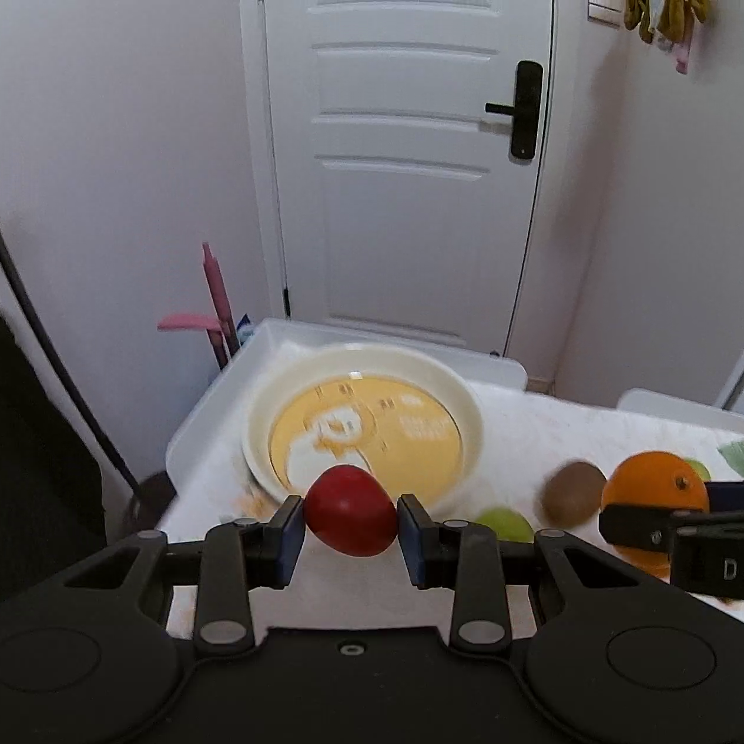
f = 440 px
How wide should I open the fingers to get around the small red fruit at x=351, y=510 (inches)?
1.3 inches
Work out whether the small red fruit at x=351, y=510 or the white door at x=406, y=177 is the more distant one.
the white door
